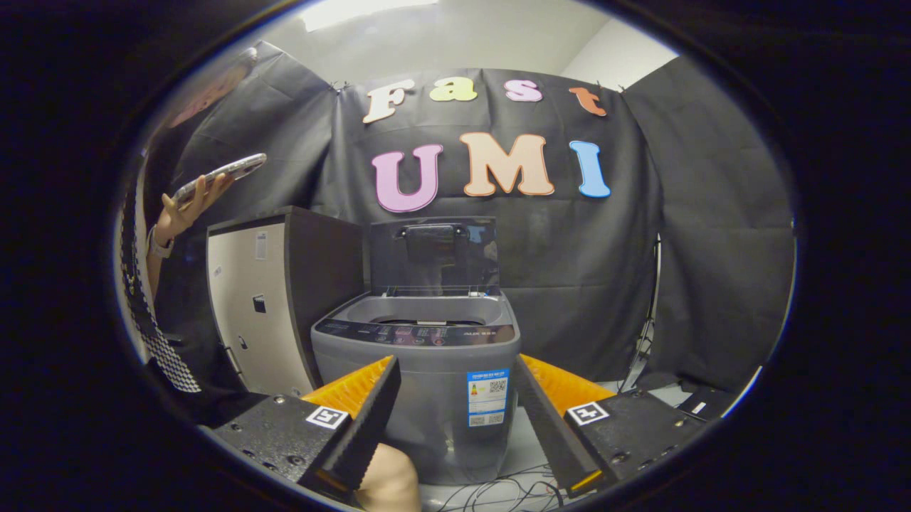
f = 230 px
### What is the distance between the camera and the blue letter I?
78.4 cm

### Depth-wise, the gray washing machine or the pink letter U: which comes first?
the gray washing machine

